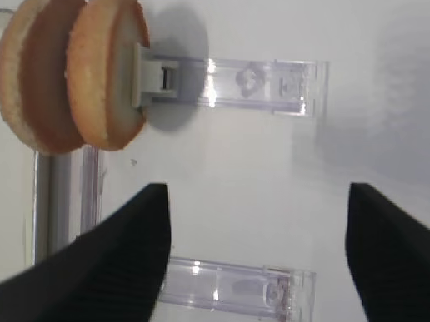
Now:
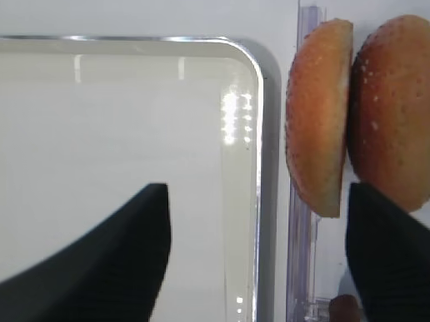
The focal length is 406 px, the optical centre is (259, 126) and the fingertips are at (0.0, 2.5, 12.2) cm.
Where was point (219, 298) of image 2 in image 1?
[19, 244]
